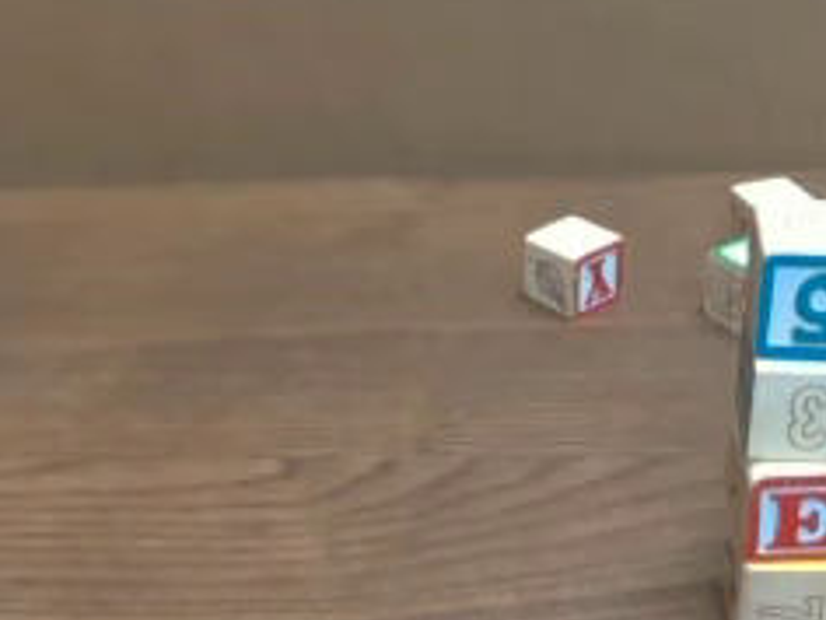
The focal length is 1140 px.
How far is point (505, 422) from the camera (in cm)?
42.1
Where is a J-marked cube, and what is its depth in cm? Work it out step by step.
Location: (579, 253)
Endpoints: (574, 218), (574, 317)
Size in the image = 317 − 218 = 99 px
True size ≈ 4.2 cm
Depth = focal length × true size / size in the image = 1140 × 4.2 / 99 = 48.4 cm
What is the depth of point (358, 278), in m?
0.52
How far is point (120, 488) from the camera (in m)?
0.39
